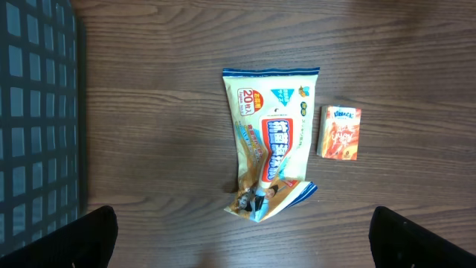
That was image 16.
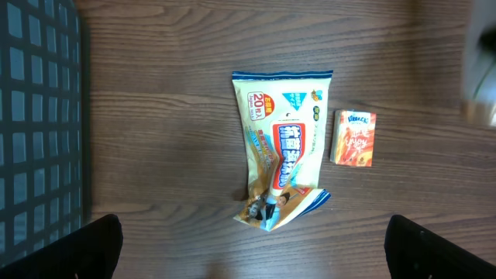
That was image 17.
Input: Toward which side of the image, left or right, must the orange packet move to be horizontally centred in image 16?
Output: left
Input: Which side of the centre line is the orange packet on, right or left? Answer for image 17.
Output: right
